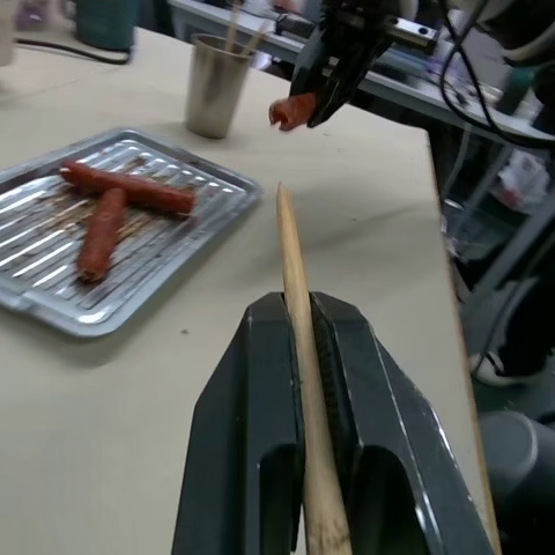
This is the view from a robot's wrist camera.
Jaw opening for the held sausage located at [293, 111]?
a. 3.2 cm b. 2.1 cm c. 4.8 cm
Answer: b
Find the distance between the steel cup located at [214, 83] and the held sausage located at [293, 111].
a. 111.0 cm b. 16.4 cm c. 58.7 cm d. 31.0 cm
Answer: b
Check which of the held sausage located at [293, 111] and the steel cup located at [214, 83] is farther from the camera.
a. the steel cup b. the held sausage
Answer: a
